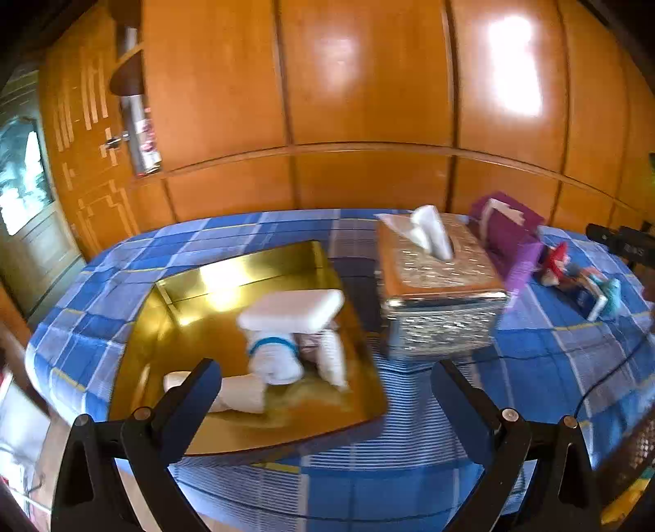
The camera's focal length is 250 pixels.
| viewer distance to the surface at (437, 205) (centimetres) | 57.1 |
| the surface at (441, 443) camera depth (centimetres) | 17.6 |
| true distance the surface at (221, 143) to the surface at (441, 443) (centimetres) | 69.4 |
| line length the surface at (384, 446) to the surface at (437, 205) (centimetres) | 56.7 |
